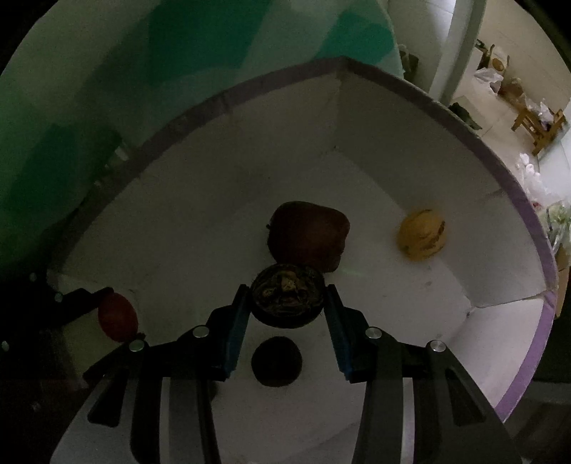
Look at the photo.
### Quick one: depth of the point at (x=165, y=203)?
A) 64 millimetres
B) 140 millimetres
B

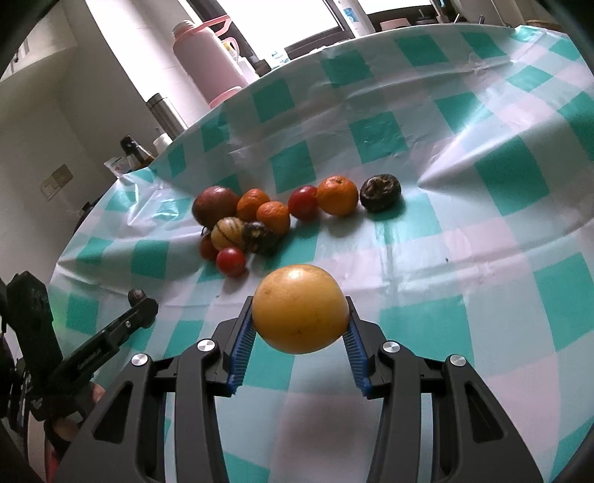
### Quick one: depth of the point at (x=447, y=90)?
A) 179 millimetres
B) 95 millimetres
A

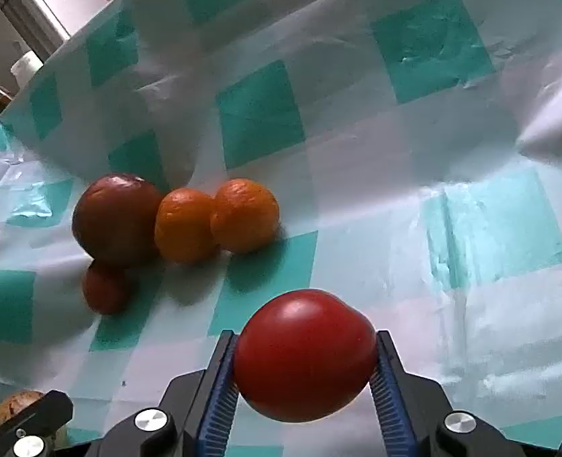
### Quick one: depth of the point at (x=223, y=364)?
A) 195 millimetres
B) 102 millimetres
B

